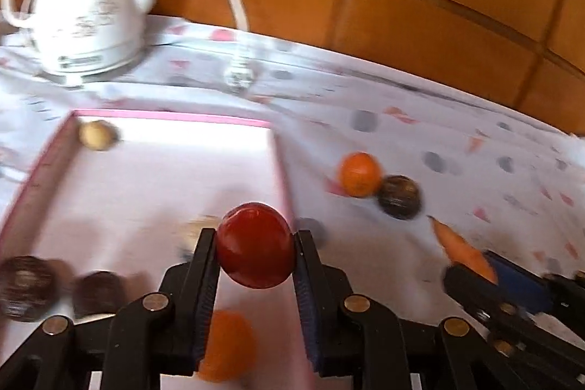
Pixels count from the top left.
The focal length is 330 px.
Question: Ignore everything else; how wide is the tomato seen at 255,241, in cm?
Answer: 2.5 centimetres

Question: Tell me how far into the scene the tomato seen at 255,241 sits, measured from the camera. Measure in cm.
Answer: 10.4 centimetres

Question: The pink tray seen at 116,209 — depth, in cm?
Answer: 23.1 centimetres

